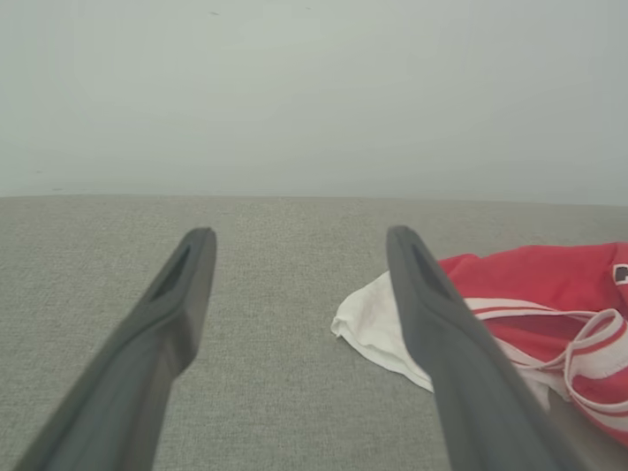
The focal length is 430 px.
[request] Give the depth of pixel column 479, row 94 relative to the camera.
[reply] 23.5 inches
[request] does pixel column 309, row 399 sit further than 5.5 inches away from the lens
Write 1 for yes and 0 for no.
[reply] 1
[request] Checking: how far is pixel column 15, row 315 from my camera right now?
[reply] 11.3 inches
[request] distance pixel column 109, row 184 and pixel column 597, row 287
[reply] 24.6 inches
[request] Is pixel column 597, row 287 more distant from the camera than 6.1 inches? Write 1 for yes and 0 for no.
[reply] 1
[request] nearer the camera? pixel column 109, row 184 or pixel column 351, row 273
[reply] pixel column 351, row 273
